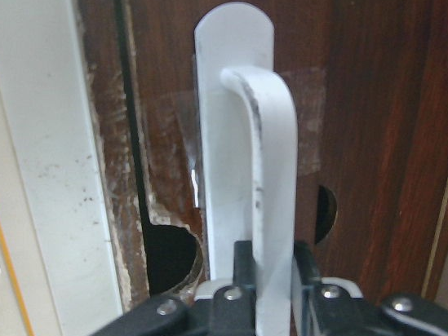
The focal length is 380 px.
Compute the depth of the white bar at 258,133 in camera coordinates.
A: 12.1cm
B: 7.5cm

A

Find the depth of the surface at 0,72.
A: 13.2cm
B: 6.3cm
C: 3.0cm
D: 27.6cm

A

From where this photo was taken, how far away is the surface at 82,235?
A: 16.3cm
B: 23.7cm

A

